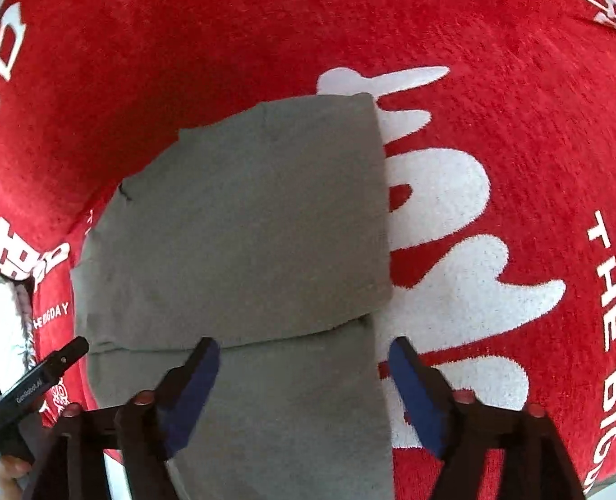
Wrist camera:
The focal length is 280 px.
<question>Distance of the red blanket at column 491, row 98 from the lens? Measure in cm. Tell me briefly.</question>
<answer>The camera is 15.3cm from the red blanket at column 491, row 98.</answer>
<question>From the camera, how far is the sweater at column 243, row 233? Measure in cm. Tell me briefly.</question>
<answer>19.7cm from the camera.</answer>
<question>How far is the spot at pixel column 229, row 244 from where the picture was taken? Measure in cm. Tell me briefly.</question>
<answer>About 20.0cm from the camera.</answer>
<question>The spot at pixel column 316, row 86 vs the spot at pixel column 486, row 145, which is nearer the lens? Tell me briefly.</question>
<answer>The spot at pixel column 486, row 145, by the look of it.</answer>
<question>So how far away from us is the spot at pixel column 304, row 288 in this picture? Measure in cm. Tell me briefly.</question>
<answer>Approximately 17.2cm.</answer>
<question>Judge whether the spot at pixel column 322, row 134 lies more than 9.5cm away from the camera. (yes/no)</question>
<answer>yes</answer>
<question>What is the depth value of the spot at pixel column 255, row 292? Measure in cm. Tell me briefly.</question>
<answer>About 18.3cm from the camera.</answer>
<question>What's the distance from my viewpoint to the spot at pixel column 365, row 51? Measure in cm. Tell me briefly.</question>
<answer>19.3cm, roughly.</answer>
